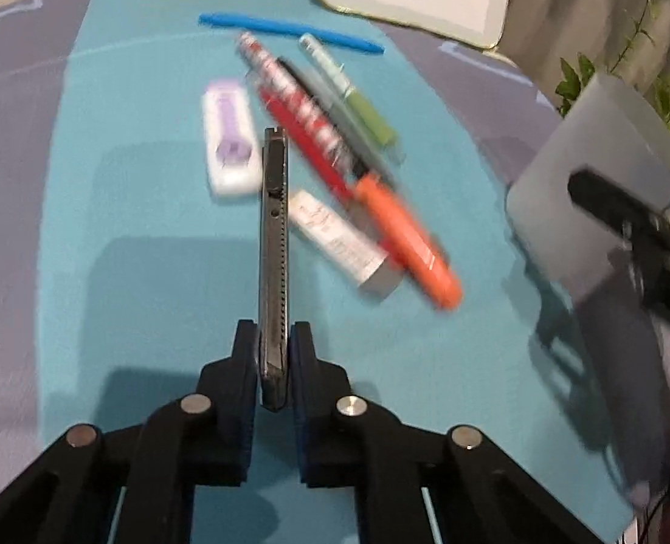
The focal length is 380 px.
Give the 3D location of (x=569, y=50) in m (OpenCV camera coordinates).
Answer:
(0.534, -0.451, 0.583)

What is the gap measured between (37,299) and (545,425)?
23.4cm

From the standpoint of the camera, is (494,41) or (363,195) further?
(494,41)

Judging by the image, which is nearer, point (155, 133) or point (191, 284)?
point (191, 284)

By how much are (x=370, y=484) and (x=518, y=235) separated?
180 mm

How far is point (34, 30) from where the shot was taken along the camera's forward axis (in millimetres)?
194

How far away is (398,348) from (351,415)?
7.6 cm

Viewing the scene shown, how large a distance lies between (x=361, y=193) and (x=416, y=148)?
7.1 cm

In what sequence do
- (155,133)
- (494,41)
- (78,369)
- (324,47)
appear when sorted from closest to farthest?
(78,369), (155,133), (324,47), (494,41)

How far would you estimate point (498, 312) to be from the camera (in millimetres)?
170

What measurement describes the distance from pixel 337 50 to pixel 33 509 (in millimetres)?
297

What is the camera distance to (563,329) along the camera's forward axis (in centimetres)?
17.5

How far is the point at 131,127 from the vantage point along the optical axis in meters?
0.17

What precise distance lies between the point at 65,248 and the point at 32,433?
8.2cm

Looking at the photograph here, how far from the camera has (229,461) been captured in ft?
0.22

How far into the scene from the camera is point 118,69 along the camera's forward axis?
18.7cm

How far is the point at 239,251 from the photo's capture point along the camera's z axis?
0.15 meters

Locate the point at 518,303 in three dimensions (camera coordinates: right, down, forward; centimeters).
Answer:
(9.5, 1.8, 17.5)

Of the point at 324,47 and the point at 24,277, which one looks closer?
the point at 24,277

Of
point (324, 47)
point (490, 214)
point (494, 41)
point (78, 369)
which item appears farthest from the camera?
point (494, 41)

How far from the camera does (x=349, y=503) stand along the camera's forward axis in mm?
118

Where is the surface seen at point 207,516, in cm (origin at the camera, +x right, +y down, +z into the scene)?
(-4.0, 8.6, 10.4)

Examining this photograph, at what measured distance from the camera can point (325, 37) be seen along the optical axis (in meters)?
0.24
